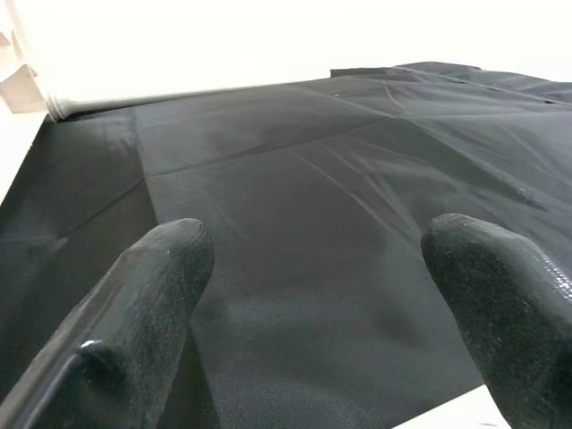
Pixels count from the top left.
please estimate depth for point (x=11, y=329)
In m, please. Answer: 0.17 metres
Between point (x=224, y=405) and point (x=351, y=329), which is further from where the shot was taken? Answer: Point (x=351, y=329)
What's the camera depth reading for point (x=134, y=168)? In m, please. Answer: 0.31 metres
